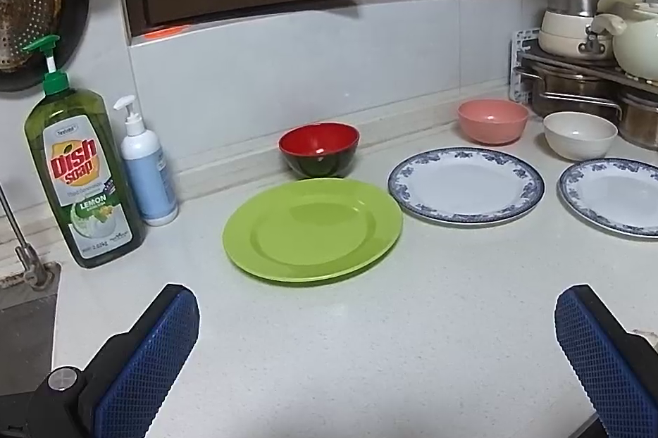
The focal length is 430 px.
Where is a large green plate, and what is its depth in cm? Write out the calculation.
Pixel: (309, 231)
Opposite edges: (222, 240), (402, 220)
Size in pixels = √((402 - 222)² + (240 - 220)²) = 181 px
True size ≈ 21.8 cm
Distance = focal length × true size / size in pixels = 430 × 21.8 / 181 = 51.8 cm
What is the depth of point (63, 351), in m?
0.339
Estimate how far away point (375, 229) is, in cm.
50.8
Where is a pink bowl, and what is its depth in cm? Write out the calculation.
Pixel: (493, 126)
Opposite edges: (459, 120), (526, 123)
Size in pixels = √((526 - 459)² + (123 - 120)²) = 67 px
True size ≈ 11.4 cm
Distance = focal length × true size / size in pixels = 430 × 11.4 / 67 = 73.2 cm
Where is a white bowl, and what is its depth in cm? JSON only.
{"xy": [583, 126], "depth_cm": 70.5}
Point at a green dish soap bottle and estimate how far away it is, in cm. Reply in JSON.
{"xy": [74, 151], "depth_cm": 41.5}
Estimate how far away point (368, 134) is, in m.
0.756
